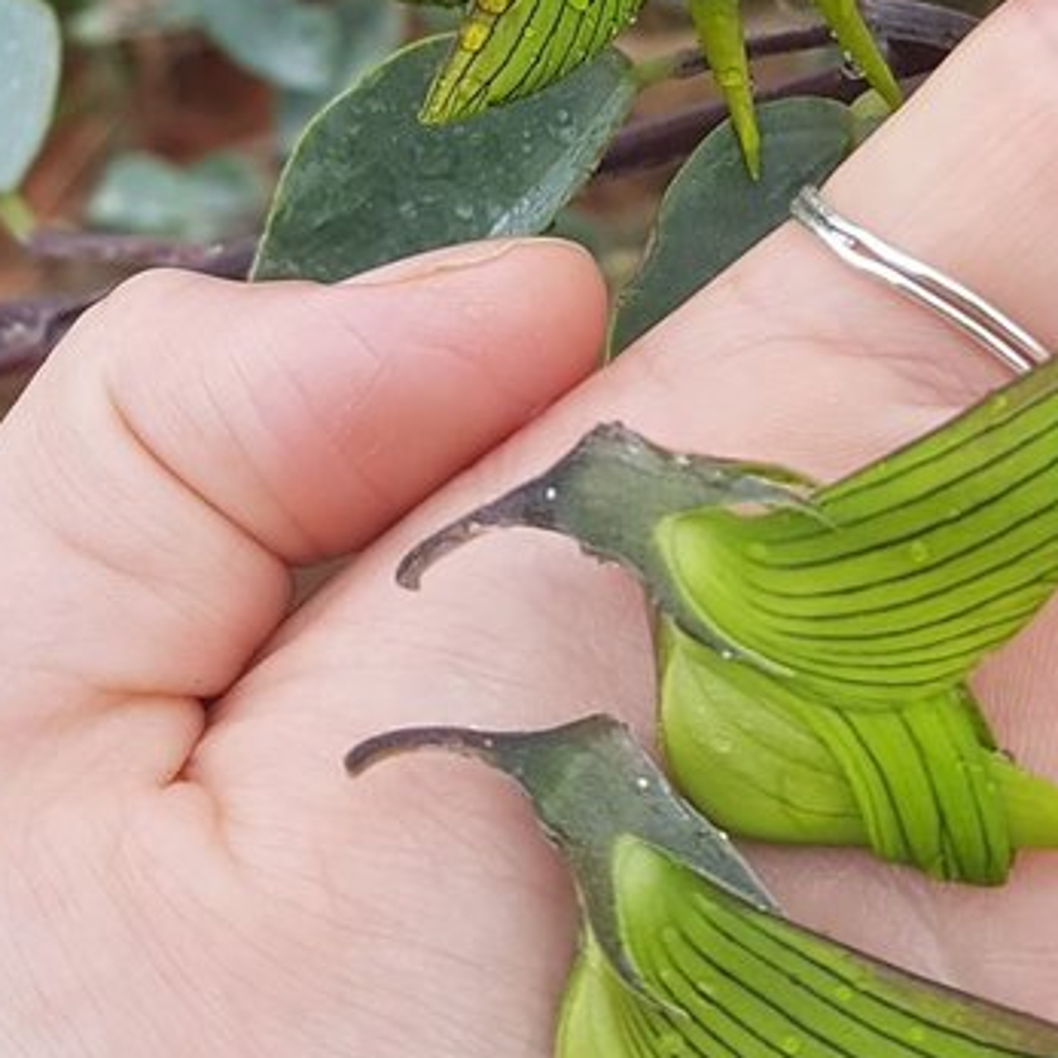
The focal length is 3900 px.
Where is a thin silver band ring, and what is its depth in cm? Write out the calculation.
Position in the image: (916, 278)
Opposite edges: (791, 199), (1047, 358)
Apparent size = √((1047 - 791)² + (358 - 199)²) = 301 px
Actual size ≈ 2.0 cm
Depth = focal length · actual size / apparent size = 3900 · 2.0 / 301 = 25.9 cm
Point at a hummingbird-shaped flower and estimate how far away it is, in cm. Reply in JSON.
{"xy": [873, 614], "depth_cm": 22.0}
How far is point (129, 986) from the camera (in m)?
0.24
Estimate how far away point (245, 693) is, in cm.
25.8
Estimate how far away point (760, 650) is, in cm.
22.6
